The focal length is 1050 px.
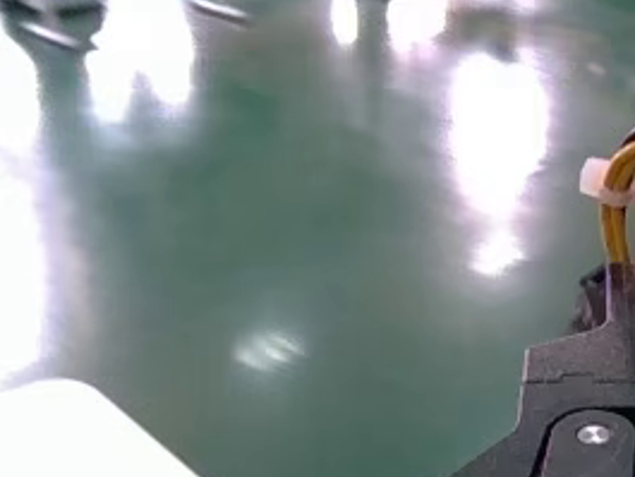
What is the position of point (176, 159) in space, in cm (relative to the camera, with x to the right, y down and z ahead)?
(-43.3, -25.6, 370.0)

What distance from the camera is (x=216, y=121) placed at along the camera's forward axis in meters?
4.023

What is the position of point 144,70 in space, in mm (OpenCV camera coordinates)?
(-662, -681, 4651)

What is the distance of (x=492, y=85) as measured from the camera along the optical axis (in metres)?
4.286

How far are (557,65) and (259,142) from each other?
4.770 feet

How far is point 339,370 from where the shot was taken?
241.2 centimetres

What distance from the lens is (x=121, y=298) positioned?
9.254 ft

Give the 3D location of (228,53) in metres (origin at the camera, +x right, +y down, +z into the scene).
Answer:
(-0.345, -0.792, 4.811)

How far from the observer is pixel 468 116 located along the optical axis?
393.5 centimetres

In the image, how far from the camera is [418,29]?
16.748 ft

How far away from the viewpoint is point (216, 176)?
3532mm

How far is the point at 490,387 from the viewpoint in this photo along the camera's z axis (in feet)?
7.557

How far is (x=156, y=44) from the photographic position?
500.9 cm
